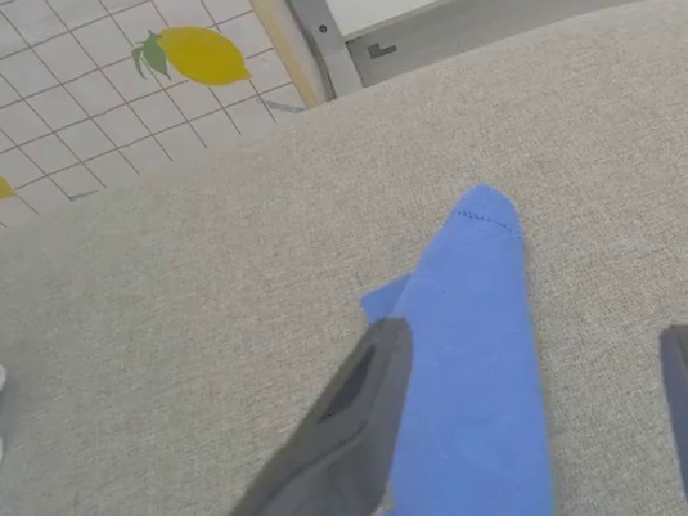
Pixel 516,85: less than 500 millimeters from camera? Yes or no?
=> Yes
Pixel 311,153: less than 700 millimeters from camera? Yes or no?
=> Yes
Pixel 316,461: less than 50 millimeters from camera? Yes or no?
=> No
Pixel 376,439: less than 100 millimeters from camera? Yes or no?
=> Yes
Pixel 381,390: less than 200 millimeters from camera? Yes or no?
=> Yes
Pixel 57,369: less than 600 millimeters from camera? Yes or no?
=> Yes
